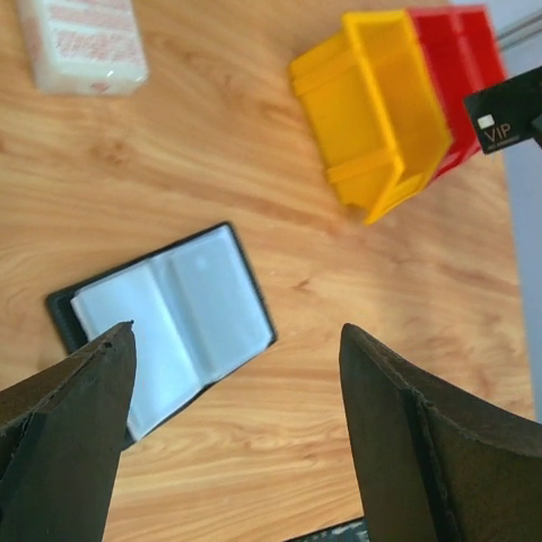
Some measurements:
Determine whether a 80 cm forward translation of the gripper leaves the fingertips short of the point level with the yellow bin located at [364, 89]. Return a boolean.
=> False
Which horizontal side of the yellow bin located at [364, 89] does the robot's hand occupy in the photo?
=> left
